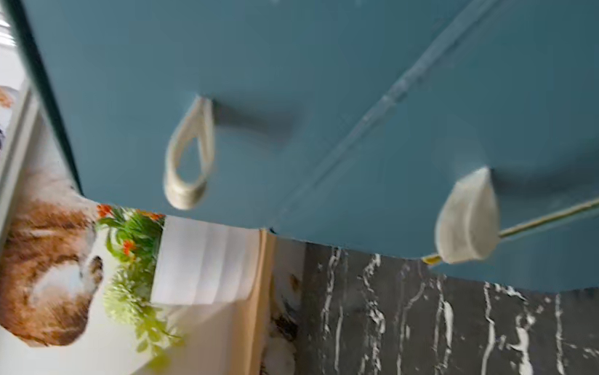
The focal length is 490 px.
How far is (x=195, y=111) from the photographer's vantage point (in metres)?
0.102

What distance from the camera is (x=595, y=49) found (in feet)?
0.253

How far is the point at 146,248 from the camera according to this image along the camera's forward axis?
0.598 metres

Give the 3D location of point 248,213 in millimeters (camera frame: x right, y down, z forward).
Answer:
(-19, 9, 178)

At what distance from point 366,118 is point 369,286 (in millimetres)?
366

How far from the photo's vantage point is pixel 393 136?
11.4 centimetres

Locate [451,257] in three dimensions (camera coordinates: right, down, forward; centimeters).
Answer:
(3.6, 1.6, 11.8)

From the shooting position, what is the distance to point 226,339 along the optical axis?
673 millimetres

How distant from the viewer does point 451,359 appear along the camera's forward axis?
0.318 m

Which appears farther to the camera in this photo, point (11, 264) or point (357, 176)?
point (11, 264)

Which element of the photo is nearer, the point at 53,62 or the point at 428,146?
the point at 53,62

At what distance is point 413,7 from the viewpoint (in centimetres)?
7.4

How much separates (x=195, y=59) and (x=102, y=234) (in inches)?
25.24

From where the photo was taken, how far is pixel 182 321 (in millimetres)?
662

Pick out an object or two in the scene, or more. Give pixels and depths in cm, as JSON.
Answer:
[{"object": "blue drawers", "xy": [597, 43], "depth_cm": 7.6}]

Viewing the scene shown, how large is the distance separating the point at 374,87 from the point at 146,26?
0.043m

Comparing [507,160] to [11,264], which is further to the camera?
[11,264]

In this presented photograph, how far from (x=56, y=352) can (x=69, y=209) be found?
0.576 feet
